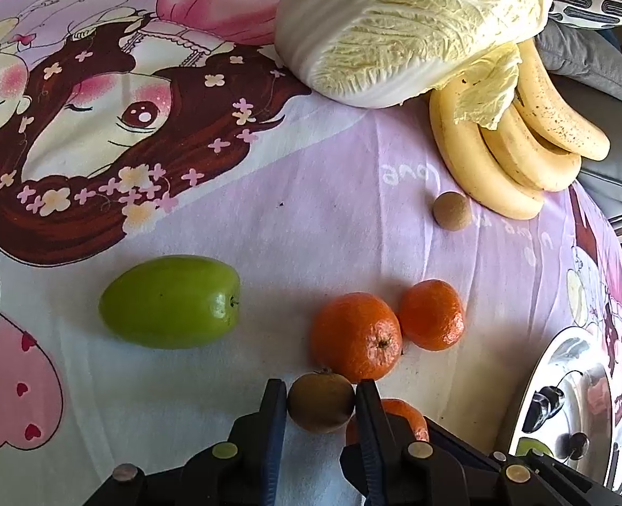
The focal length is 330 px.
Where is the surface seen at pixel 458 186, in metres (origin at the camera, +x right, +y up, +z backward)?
(0.110, 0.054, -0.228)

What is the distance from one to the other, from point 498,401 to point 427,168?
0.166m

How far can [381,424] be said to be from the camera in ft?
0.278

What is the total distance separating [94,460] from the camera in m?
0.091

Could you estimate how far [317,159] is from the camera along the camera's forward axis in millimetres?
179

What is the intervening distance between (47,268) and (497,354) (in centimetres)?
26.1

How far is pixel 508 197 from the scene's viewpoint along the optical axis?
0.224 meters

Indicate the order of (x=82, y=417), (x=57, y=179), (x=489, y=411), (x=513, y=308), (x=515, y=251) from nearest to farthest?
(x=82, y=417) < (x=57, y=179) < (x=489, y=411) < (x=513, y=308) < (x=515, y=251)

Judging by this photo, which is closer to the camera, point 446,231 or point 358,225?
point 358,225

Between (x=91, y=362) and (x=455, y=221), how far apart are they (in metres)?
0.208

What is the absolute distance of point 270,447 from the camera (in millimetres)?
76

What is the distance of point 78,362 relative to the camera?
10.4cm

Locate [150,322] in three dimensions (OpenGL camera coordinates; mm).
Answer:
(-56, -23, -102)

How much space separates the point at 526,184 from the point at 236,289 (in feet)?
0.755

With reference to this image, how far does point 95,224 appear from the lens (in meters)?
0.125

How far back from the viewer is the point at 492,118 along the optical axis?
0.146 metres

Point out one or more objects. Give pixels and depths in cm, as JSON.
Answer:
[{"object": "cartoon-printed cloth", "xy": [330, 236], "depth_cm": 16.6}]

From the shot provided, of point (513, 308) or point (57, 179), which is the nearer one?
point (57, 179)
